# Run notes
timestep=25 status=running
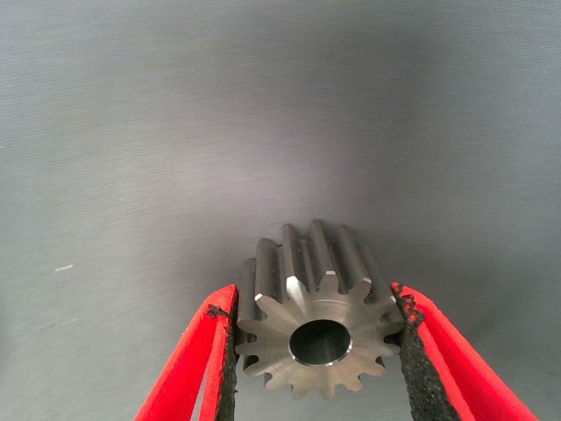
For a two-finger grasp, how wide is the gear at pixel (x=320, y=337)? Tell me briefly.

39 mm wide.

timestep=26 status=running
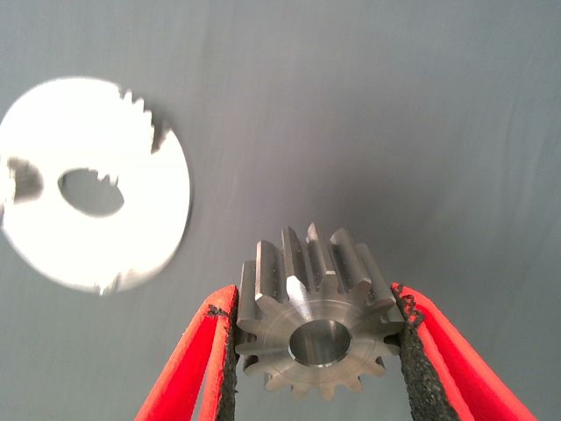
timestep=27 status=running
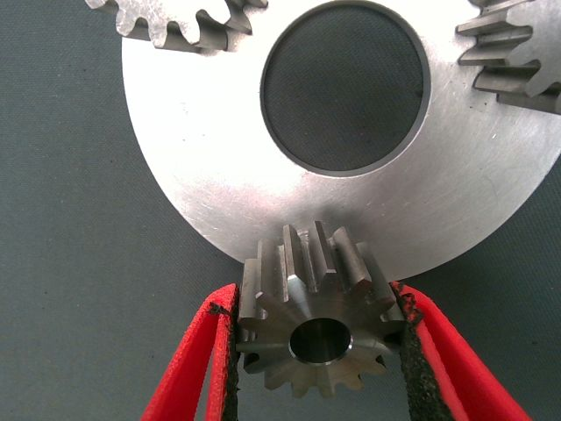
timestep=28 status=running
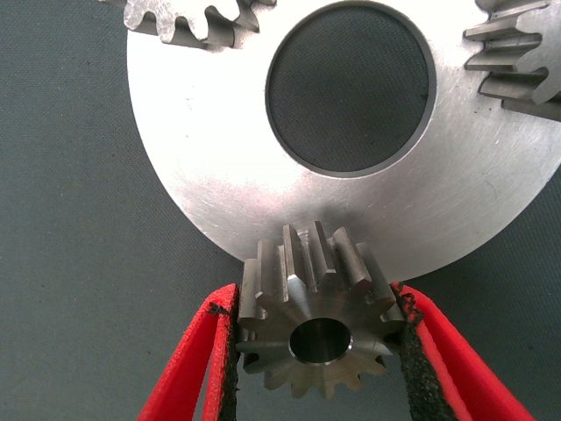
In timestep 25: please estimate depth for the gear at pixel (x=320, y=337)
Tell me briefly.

89 mm or so.

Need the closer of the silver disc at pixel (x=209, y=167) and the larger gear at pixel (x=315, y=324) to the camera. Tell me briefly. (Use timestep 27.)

The larger gear is in front.

